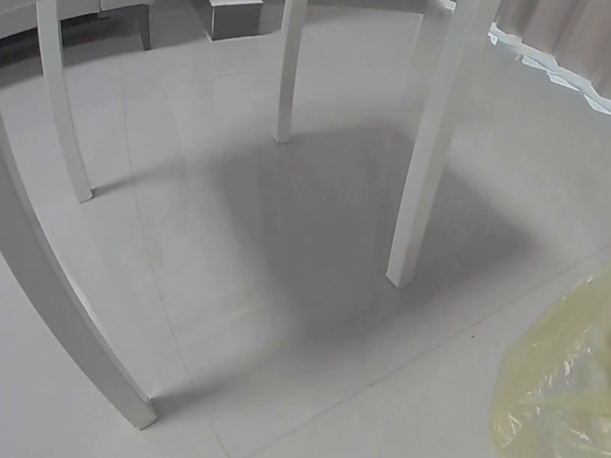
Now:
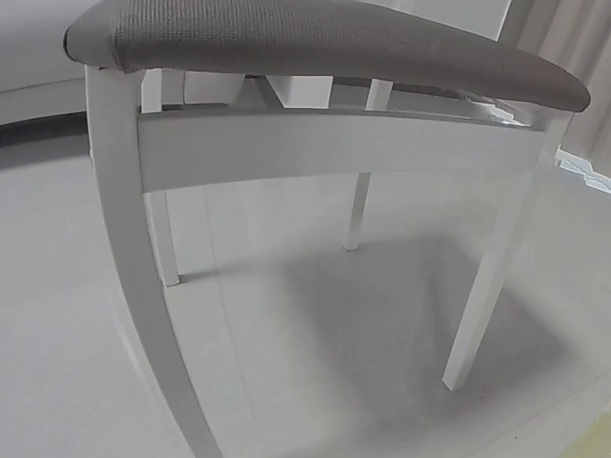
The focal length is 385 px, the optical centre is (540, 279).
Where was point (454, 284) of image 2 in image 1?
[400, 174]
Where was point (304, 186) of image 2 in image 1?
[232, 82]
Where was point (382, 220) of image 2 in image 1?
[317, 110]
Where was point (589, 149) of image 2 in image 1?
[553, 43]
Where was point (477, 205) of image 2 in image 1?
[427, 94]
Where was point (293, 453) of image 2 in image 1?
[216, 370]
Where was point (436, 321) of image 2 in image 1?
[379, 213]
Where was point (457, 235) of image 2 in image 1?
[404, 124]
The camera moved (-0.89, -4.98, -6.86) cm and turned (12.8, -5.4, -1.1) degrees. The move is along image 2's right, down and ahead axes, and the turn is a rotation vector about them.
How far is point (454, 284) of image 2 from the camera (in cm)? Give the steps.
In image 1: (400, 174)
Lens distortion: too large to triangulate
Depth by eye: about 75.2 cm
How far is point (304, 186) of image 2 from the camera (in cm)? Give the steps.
In image 1: (232, 82)
Lens distortion: too large to triangulate
Depth by eye: about 82.5 cm
